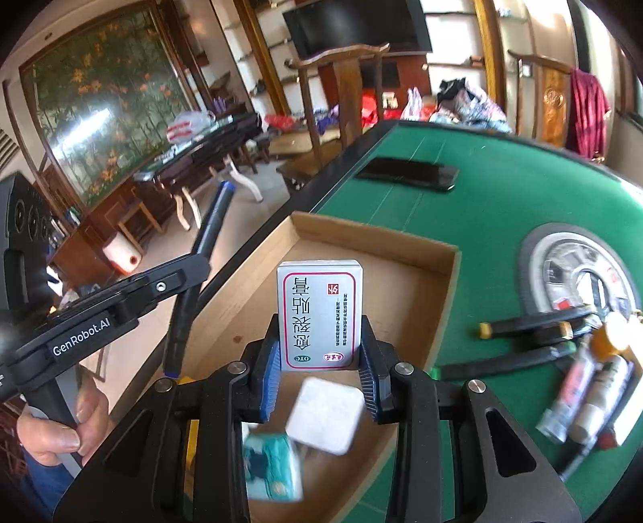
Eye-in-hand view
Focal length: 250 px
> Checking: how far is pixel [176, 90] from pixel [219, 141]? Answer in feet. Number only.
6.0
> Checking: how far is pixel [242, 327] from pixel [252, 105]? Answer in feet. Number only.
9.8
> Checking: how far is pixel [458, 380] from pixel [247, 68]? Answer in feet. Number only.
10.4
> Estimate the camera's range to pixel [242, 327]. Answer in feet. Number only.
0.8
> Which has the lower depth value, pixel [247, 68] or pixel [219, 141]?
pixel [219, 141]
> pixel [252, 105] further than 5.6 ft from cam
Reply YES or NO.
YES
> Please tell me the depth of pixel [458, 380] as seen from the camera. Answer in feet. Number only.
0.5
